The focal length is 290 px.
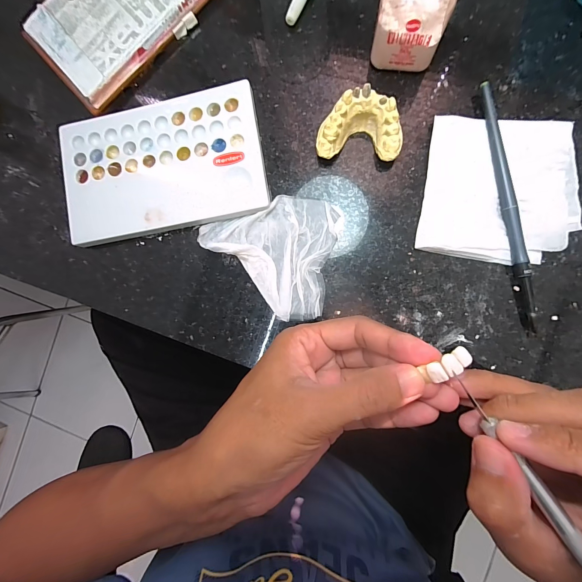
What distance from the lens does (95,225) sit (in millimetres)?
223

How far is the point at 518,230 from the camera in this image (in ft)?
0.623

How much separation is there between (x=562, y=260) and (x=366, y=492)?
0.325 metres

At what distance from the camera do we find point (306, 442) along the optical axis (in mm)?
133

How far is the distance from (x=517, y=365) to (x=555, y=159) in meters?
0.136

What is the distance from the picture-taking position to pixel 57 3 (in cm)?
22.4

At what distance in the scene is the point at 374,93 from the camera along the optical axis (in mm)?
188

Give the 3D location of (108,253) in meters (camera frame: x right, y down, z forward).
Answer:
(-0.145, -0.029, 0.232)

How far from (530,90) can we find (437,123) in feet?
0.213

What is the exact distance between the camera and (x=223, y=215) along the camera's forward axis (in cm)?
21.0

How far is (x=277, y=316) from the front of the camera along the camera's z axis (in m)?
0.213

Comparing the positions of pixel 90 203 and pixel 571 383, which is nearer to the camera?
pixel 571 383

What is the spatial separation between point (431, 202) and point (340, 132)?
0.255 ft

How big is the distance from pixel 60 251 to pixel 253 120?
0.606ft

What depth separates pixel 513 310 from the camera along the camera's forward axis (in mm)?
195

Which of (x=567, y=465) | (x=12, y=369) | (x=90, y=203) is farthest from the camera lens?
(x=12, y=369)

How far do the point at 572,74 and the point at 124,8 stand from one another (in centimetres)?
31.8

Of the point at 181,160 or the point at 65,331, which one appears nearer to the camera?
the point at 181,160

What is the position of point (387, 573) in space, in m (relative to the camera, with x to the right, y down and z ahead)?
(0.087, 0.255, 0.265)

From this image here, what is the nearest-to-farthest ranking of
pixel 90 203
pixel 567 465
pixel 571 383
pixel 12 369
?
pixel 567 465, pixel 571 383, pixel 90 203, pixel 12 369

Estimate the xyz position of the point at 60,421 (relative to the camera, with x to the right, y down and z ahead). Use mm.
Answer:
(-843, 478, 1074)

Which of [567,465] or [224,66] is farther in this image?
[224,66]

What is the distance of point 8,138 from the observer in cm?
24.2
